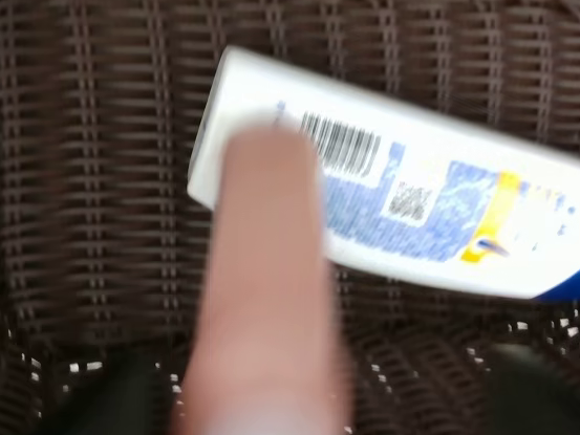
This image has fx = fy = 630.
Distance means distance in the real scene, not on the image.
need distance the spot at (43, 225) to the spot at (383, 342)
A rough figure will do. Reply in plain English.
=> Roughly 13 cm in a straight line.
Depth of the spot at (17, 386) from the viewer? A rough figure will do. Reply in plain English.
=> The spot at (17, 386) sits about 22 cm away.
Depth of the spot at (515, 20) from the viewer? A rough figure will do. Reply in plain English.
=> The camera is 25 cm from the spot at (515, 20).
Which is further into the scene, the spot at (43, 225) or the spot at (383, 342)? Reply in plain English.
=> The spot at (383, 342).
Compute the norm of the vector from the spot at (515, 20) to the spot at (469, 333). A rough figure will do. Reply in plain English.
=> ~13 cm
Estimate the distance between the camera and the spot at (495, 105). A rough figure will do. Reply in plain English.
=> I'd estimate 26 cm.
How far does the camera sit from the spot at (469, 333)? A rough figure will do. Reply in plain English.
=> The camera is 27 cm from the spot at (469, 333).
